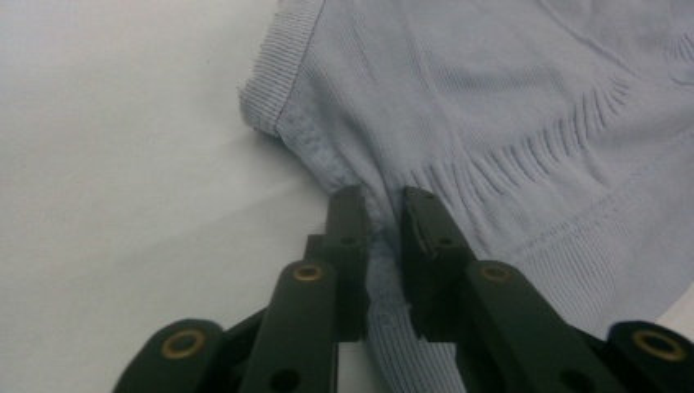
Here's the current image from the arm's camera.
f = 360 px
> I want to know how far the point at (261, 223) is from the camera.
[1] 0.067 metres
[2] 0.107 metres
[2] 0.107 metres
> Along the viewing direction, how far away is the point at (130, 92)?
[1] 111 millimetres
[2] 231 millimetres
[1] 111 millimetres
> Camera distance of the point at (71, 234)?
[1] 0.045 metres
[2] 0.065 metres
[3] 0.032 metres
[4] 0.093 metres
[4] 0.093 metres
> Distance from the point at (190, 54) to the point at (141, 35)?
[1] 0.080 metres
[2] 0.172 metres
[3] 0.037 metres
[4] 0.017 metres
[4] 0.017 metres
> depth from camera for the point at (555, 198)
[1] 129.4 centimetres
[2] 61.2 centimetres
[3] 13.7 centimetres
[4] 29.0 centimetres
[3] 13.7 centimetres
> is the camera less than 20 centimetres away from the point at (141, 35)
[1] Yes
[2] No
[1] Yes
